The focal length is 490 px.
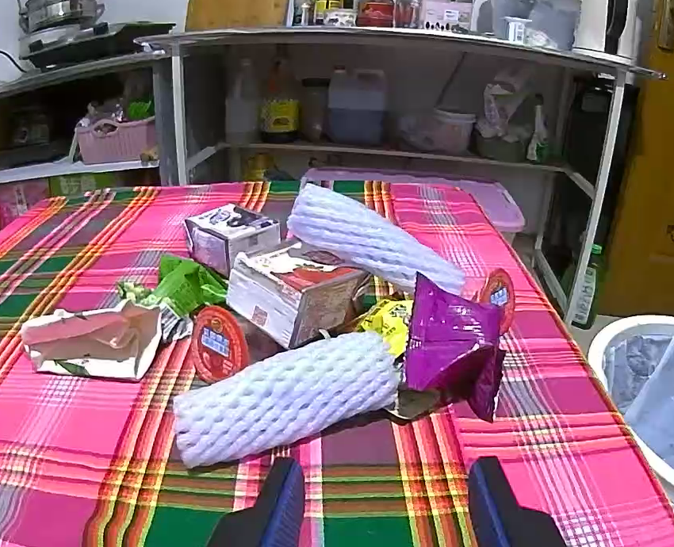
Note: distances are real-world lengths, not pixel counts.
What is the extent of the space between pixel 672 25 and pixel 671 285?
2.497ft

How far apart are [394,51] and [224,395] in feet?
4.457

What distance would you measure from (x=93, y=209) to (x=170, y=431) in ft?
1.379

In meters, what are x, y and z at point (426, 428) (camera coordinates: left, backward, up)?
(-0.044, -0.234, -0.078)

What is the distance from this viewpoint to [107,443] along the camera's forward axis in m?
0.223

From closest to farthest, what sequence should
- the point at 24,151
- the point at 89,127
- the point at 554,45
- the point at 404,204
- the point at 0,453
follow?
the point at 0,453 < the point at 404,204 < the point at 554,45 < the point at 89,127 < the point at 24,151

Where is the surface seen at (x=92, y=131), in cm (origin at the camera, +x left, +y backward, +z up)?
(61.4, -107.9, 37.1)

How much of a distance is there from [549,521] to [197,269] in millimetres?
289

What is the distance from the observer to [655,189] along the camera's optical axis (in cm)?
110.2

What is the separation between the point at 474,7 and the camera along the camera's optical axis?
1244 mm

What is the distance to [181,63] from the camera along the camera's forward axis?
103.5 centimetres

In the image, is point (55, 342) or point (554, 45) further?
point (554, 45)

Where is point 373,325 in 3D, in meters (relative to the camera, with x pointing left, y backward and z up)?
(-0.021, -0.282, -0.030)

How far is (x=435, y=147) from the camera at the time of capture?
51.71 inches

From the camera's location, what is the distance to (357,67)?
4.390 ft

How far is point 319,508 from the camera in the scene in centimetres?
19.2

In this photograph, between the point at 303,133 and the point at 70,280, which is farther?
the point at 303,133

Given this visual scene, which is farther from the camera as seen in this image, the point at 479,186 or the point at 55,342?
the point at 479,186

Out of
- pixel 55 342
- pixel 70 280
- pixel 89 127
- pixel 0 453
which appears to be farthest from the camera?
pixel 89 127

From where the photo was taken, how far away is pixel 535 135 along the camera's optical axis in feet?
4.103

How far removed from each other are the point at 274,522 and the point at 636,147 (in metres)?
1.318

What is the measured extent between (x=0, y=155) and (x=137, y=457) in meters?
1.440

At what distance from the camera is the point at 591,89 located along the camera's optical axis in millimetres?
1237
